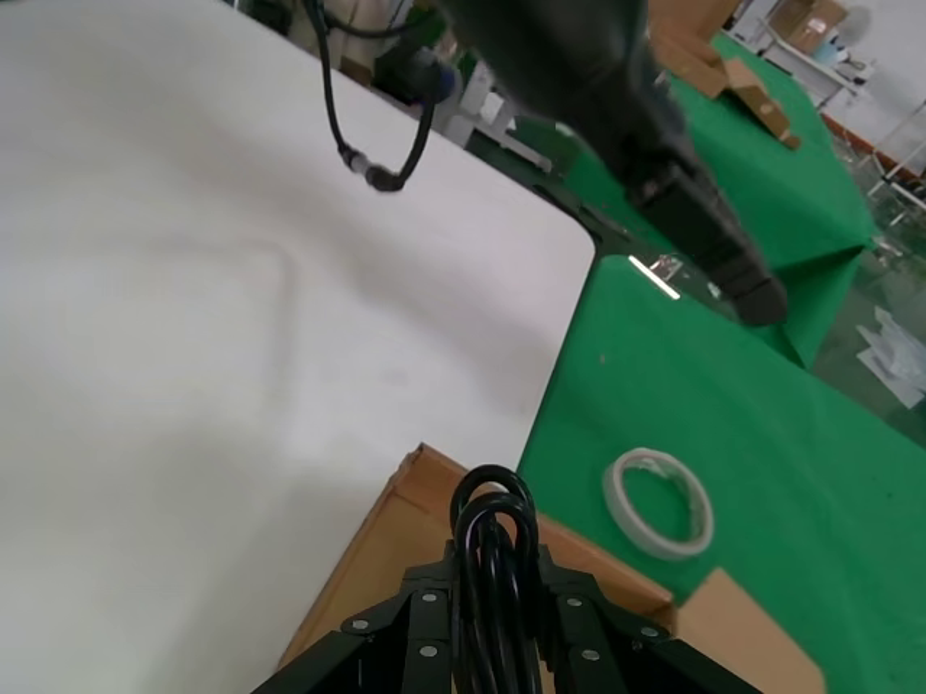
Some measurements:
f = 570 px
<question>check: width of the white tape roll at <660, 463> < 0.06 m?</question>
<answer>no</answer>
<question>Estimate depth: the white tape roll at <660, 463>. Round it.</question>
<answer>Seen from the camera, the white tape roll at <660, 463> lies at a depth of 0.48 m.</answer>
